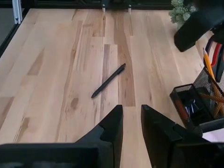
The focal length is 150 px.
[request] hmm, the organizer at 210,110... left of my hand or right? Reply in plain English.
[reply] right
[request] How far is the organizer at 210,110 in front of your fingers, counting only the direction they point? Reply in plain English.
[reply] Approx. 19.8 centimeters.
